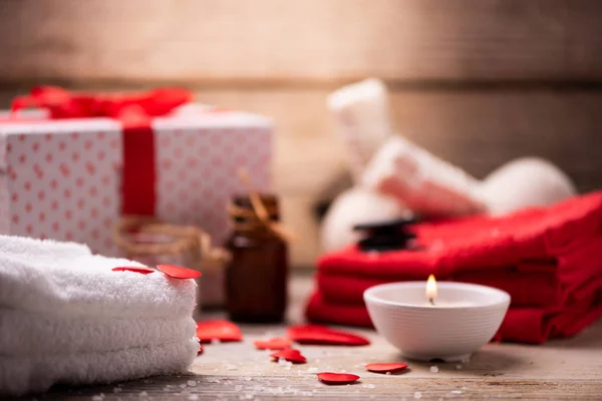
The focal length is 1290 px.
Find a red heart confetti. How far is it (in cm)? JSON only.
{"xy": [324, 336], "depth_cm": 83.6}
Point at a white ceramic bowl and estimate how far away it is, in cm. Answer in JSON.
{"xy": [437, 321], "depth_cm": 75.9}
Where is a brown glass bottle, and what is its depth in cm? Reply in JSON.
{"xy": [256, 265], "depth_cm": 90.4}
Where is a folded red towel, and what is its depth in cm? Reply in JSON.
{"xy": [493, 278], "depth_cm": 84.5}
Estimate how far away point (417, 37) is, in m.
1.113
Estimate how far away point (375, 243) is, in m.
0.905
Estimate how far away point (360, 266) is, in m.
0.879
